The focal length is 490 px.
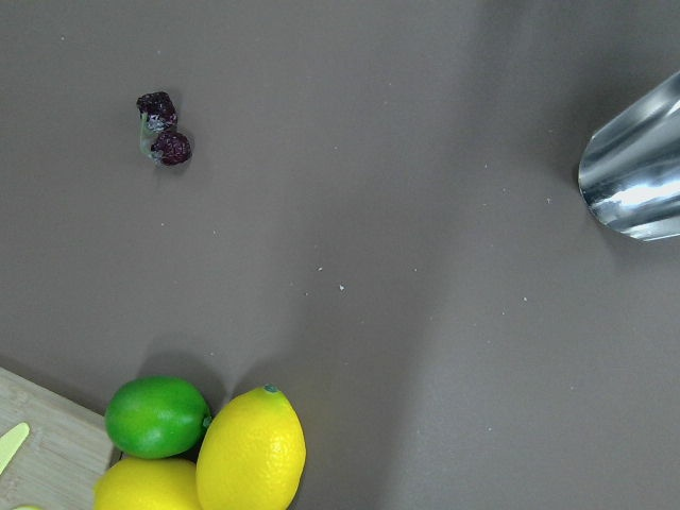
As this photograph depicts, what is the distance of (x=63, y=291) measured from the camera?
379 mm

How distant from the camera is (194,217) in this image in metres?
0.353

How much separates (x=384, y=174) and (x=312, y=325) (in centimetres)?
11.3

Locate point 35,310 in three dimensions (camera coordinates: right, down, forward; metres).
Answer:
(-0.240, 0.045, 0.384)

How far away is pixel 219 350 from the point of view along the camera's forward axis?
352 mm

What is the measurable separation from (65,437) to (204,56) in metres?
0.299

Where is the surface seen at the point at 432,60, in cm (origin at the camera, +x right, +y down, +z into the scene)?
(5.9, -12.4, 31.6)

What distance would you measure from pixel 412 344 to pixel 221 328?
0.446 ft

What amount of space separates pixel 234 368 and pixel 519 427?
0.195 metres

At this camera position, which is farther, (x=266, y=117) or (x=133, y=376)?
(x=133, y=376)

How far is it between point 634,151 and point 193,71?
0.954 ft

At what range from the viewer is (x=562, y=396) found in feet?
1.003

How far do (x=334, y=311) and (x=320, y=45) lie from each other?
7.10 inches

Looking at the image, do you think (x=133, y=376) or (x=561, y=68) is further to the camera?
(x=133, y=376)

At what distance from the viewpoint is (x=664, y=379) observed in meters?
0.294

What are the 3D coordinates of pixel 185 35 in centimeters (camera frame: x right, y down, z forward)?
(-11.2, -15.6, 35.1)

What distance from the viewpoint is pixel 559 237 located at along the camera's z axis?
0.303m

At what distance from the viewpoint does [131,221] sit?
0.364 meters

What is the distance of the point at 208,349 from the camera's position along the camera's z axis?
35.4 cm

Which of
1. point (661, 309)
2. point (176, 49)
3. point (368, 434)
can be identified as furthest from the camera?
point (176, 49)

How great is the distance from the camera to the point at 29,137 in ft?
1.250

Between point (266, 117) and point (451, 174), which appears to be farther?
point (266, 117)

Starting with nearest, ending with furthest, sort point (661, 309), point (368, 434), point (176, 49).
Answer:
point (661, 309) → point (368, 434) → point (176, 49)
